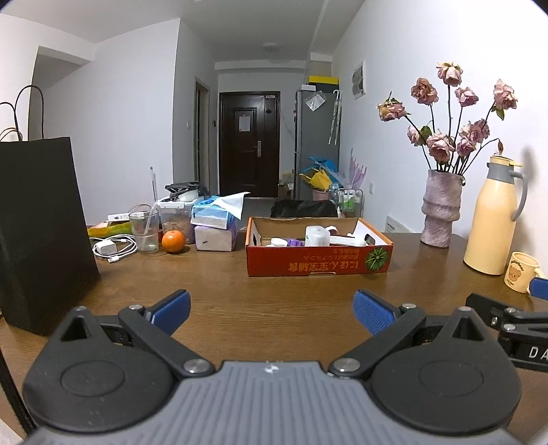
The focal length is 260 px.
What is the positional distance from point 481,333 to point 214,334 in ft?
1.164

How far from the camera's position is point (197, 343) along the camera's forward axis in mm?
332

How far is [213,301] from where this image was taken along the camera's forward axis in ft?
1.440

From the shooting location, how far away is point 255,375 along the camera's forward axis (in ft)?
0.181

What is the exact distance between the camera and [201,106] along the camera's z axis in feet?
12.402

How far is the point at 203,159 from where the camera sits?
3.968 m

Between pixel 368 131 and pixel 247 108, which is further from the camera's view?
pixel 247 108

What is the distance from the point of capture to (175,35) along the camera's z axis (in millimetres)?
2196

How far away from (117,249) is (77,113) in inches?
126.27

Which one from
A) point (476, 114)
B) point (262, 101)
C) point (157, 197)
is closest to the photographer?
point (476, 114)

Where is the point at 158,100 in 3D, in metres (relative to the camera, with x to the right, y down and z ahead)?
(-1.300, -1.453, 2.437)

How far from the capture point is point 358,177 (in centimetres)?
234.4

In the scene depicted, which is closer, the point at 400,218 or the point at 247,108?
the point at 400,218

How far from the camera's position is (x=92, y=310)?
369 mm

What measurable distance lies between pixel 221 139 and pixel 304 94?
7.405ft

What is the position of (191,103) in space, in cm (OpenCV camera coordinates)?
(-111.2, -172.1, 309.7)

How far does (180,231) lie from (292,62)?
14.955 ft

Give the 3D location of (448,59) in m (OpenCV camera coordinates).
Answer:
(0.826, -0.792, 0.784)

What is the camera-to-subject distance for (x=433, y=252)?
655 mm

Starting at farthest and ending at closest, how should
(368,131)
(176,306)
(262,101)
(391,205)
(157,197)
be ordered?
(262,101), (157,197), (368,131), (391,205), (176,306)

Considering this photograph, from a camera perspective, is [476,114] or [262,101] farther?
[262,101]

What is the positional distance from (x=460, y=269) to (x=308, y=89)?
2.945 meters

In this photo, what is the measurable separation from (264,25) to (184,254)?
3325 mm
